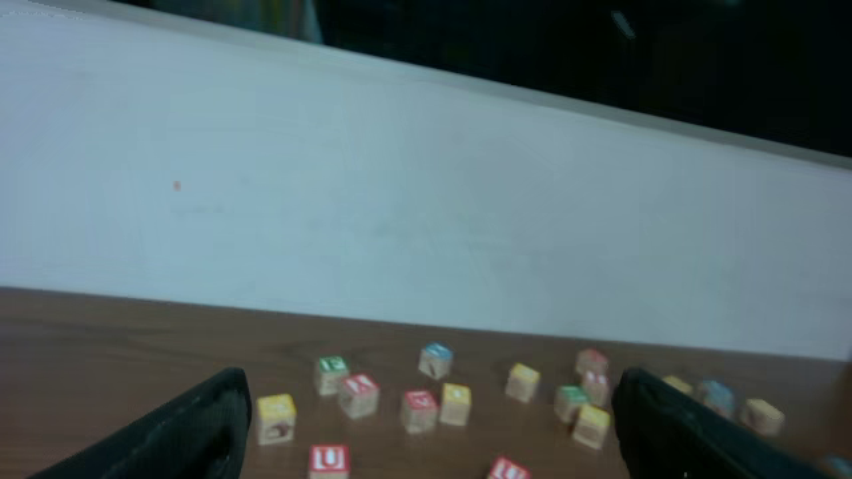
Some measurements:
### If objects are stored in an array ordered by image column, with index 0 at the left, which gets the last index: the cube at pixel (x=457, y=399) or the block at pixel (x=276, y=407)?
The cube

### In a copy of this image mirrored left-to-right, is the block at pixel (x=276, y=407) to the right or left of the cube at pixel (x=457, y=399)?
Right

